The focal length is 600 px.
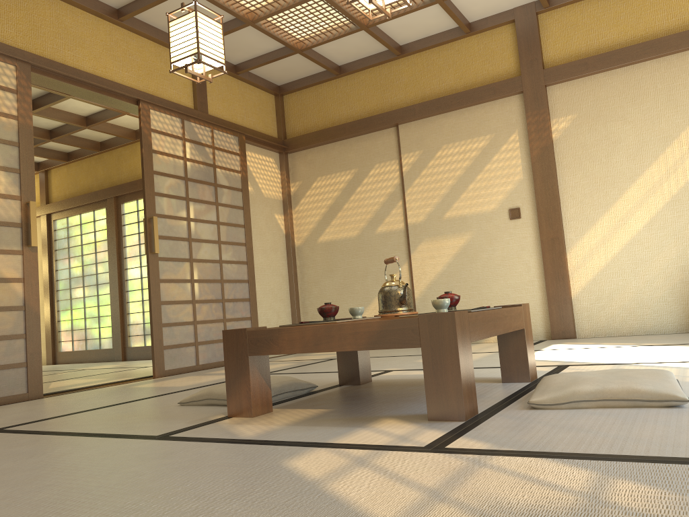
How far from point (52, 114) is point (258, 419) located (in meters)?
5.97

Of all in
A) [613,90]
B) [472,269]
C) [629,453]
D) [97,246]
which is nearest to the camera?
[629,453]

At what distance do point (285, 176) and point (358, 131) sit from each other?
1.00 metres

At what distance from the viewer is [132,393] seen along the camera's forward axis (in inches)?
144

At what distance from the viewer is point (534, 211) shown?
5.32m

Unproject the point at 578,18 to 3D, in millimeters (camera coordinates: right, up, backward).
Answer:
(2038, 2085, -5186)

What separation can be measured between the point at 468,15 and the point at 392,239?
222cm

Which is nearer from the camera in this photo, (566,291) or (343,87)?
(566,291)

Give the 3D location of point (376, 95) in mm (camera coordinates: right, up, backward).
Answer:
(331, 1682, -6177)

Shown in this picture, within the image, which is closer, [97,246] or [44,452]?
[44,452]

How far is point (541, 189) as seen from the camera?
522cm

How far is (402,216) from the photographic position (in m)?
6.01

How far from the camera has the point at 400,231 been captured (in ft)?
19.7

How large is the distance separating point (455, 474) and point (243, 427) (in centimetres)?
102

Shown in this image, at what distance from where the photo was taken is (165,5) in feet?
16.0

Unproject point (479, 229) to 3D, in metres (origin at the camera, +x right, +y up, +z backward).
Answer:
(1.26, 0.27, -5.58)

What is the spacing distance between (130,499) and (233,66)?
5382 mm

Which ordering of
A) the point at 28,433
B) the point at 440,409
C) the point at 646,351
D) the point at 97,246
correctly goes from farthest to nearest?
the point at 97,246 → the point at 646,351 → the point at 28,433 → the point at 440,409

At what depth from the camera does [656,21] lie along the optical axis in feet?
16.0

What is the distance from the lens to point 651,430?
1.57 meters

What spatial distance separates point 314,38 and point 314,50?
0.35 metres

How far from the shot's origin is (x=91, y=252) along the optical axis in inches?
332

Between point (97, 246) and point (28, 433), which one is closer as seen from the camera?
point (28, 433)
